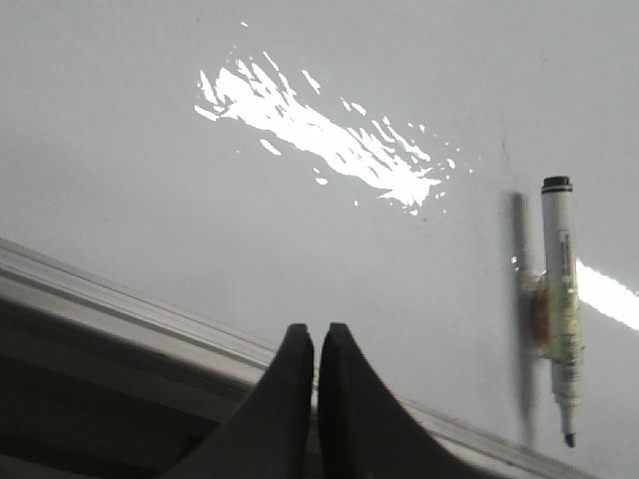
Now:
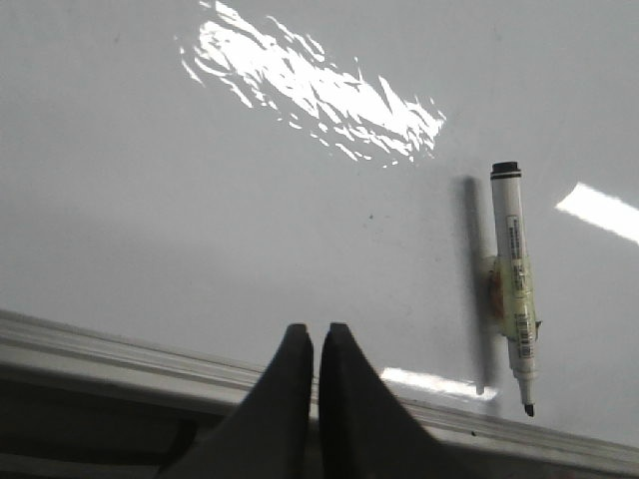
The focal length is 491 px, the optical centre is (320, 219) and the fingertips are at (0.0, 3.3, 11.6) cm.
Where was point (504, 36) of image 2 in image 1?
[553, 58]
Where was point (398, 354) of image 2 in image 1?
[442, 367]
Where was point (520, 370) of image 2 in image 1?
[564, 395]
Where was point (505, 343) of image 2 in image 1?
[547, 367]
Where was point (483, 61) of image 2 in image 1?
[529, 84]
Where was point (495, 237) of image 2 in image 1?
[544, 253]
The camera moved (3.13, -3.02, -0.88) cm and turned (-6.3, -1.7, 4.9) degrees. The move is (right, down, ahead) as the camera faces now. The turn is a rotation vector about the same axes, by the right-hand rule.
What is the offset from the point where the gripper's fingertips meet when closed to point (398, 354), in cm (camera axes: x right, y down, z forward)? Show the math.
In image 1: (442, 367)
Lens distortion: small
Corrected for the turn = (442, 367) rotated by (6.3, 1.7, -4.9) degrees = (464, 300)
Shift in x = 464 − 398 = 66 px
Pixels from centre = 464 − 320 = 144 px
Depth = (focal length × move right − pixels from centre × move ahead) / shift = (491 × 3.13 − 144 × (-0.88)) / 66 = (1536.83 − (-126.72)) / 66 = 1663.55 / 66 = 25.2 cm
Right of the camera = (x − centre x) × depth / focal length = (398 − 320) × 25.2 / 491 = 4.0 cm
Down from the camera = (y − centre y) × depth / focal length = (354 − 219) × 25.2 / 491 = 6.9 cm
Offset = (right, down, depth) − fingertips = (4.0, 6.9, 25.2) − (0.0, 3.3, 11.6) = (4.0, 3.6, 13.6) cm
Would the fingertips close on that exact spot? no
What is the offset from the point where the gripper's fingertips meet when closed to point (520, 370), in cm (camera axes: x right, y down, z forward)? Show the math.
In image 1: (564, 395)
Lens distortion: small
Corrected for the turn = (564, 395) rotated by (6.3, 1.7, -4.9) degrees = (586, 317)
Shift in x = 586 − 520 = 66 px
Pixels from centre = 586 − 320 = 266 px
Depth = (focal length × move right − pixels from centre × move ahead) / shift = (491 × 3.13 − 266 × (-0.88)) / 66 = (1536.83 − (-234.08)) / 66 = 1770.91 / 66 = 26.8 cm
Right of the camera = (x − centre x) × depth / focal length = (520 − 320) × 26.8 / 491 = 10.9 cm
Down from the camera = (y − centre y) × depth / focal length = (370 − 219) × 26.8 / 491 = 8.2 cm
Offset = (right, down, depth) − fingertips = (10.9, 8.2, 26.8) − (0.0, 3.3, 11.6) = (10.9, 4.9, 15.2) cm
Would the fingertips close on that exact spot? no
